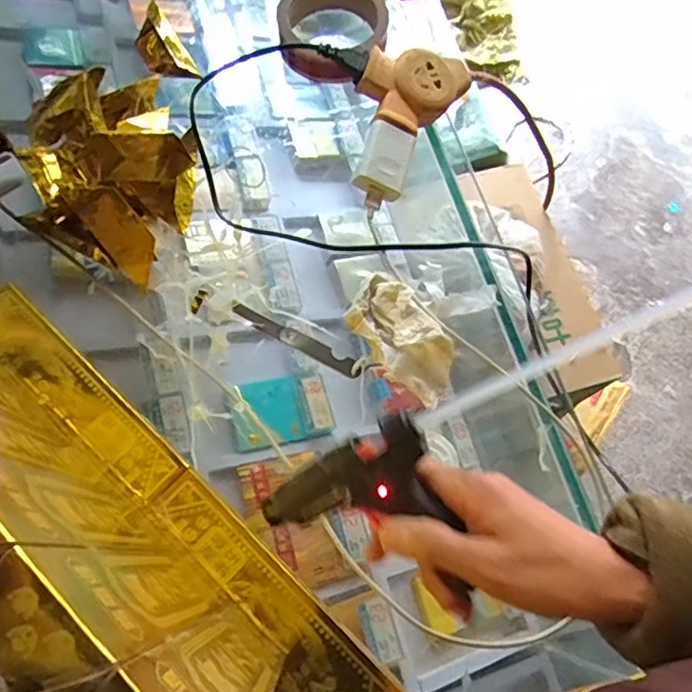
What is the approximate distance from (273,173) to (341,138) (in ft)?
0.363

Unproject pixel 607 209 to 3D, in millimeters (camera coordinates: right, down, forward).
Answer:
(622, -326, 1434)

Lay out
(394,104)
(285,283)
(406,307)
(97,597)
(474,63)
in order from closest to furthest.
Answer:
(97,597), (406,307), (394,104), (285,283), (474,63)

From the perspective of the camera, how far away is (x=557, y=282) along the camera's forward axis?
0.733 meters

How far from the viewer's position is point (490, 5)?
4.781ft

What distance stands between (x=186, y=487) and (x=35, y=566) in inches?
9.26

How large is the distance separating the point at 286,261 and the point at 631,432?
38.23 inches

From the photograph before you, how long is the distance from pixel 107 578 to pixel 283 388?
0.393 meters

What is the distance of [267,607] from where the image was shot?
0.378 m

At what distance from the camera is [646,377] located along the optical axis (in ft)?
4.363

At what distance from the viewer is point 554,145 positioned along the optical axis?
4.967 feet

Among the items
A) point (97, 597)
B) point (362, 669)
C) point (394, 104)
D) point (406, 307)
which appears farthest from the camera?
point (394, 104)

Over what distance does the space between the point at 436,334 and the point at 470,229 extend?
12.0 centimetres

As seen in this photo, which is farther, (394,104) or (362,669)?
(394,104)

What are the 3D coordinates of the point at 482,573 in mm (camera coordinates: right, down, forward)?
(68, 114, 301)

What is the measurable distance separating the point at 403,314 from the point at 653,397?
3.551ft

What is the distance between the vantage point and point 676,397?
51.94 inches

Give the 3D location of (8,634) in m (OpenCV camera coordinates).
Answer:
(-0.086, 0.074, 0.154)

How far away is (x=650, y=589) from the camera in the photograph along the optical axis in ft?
0.951

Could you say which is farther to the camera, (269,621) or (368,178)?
(368,178)

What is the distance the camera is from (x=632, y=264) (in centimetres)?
139.6

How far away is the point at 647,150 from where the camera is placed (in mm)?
1480

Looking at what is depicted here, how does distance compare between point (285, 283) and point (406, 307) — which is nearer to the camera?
point (406, 307)
